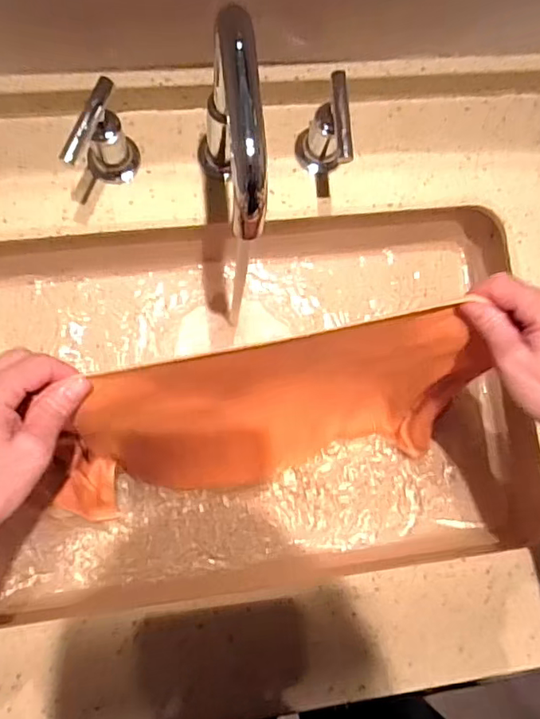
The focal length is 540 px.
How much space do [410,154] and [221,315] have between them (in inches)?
10.58

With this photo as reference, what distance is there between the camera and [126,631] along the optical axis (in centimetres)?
47.8

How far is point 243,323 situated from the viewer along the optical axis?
2.064ft

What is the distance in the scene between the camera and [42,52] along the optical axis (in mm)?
742

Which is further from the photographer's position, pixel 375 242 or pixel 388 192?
pixel 375 242

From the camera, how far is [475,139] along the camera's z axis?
568 millimetres

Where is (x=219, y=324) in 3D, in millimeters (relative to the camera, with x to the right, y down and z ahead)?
(-59, -41, 628)

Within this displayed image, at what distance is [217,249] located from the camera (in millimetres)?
613

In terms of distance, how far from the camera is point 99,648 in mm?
473

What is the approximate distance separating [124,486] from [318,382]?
0.248 m

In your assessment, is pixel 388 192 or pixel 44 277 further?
pixel 44 277

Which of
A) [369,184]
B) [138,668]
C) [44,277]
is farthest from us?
[44,277]

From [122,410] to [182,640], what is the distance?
21.6 centimetres

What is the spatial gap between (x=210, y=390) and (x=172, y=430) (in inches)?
2.39

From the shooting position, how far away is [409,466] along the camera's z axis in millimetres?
631

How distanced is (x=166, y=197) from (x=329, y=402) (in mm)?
268

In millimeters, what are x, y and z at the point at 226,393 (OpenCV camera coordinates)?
(-42, 33, 515)

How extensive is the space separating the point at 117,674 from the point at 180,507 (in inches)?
6.92

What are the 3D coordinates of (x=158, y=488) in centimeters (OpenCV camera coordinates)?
(-12.6, 14.5, 60.2)

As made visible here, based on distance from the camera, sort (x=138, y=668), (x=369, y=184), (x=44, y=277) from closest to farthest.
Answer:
(x=138, y=668), (x=369, y=184), (x=44, y=277)

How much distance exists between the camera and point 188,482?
60.3 centimetres

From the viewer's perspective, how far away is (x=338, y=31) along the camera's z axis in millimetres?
716

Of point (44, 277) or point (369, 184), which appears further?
point (44, 277)
